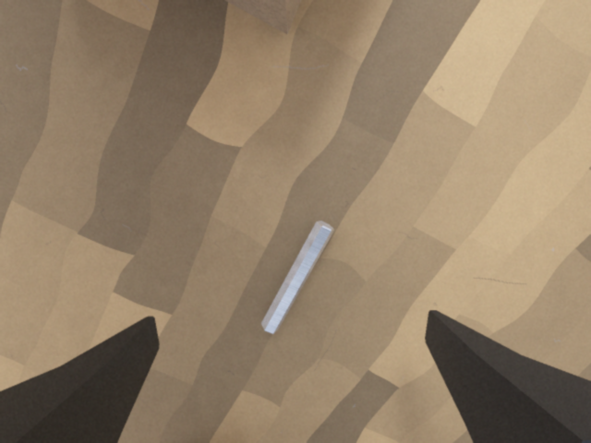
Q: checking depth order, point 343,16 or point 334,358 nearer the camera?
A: point 343,16
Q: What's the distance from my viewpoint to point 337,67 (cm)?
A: 12.4 cm
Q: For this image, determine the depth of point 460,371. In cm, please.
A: 8.9 cm
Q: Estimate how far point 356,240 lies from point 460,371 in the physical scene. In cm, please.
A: 7.0 cm
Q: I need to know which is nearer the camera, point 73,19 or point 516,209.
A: point 73,19
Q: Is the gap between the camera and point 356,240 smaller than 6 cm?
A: nope
